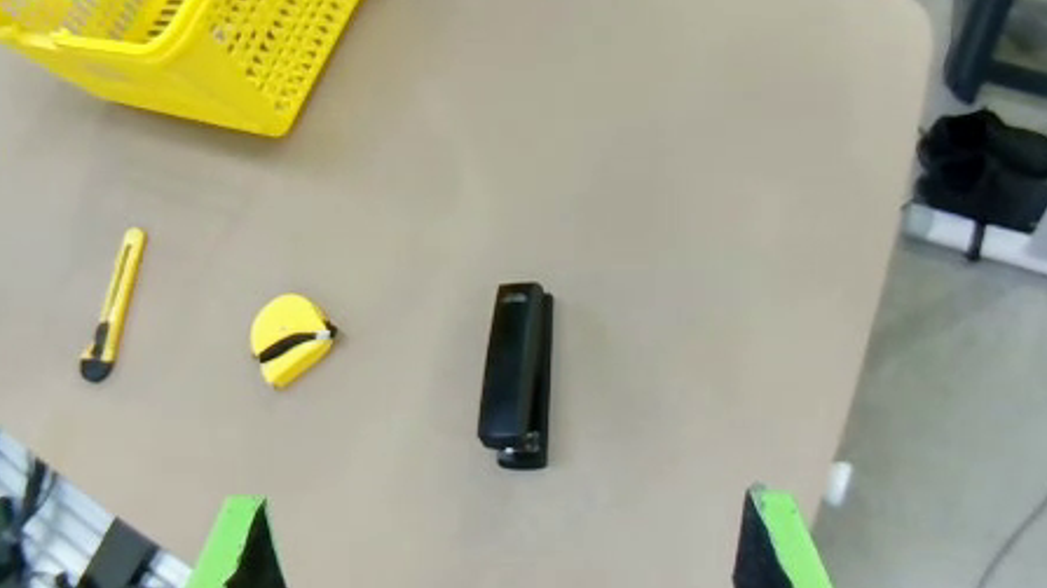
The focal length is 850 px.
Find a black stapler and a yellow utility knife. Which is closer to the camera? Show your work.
Black stapler: pixel (516, 373), depth ≈ 52.6 cm
Yellow utility knife: pixel (101, 354), depth ≈ 68.5 cm
Compare the depths: 52.6 < 68.5
Closer: black stapler
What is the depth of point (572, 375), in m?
0.56
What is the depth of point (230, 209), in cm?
71.1
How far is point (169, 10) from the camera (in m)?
0.85
